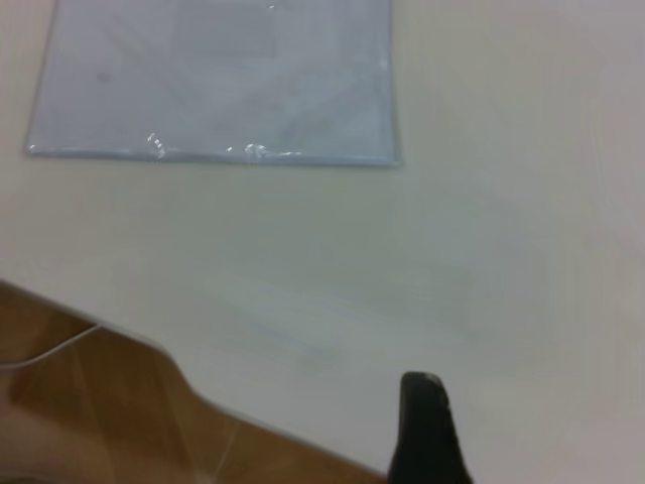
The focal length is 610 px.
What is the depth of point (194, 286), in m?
0.481
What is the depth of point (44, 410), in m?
1.096
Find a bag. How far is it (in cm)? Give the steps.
Location: (212, 81)
Edges: (39, 83), (392, 83)
Apparent size = 392 - 39 = 353 px
Actual size: about 31.8 cm
Depth = focal length * actual size / apparent size = 610 * 31.8 / 353 = 55.0 cm
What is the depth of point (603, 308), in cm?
49.6
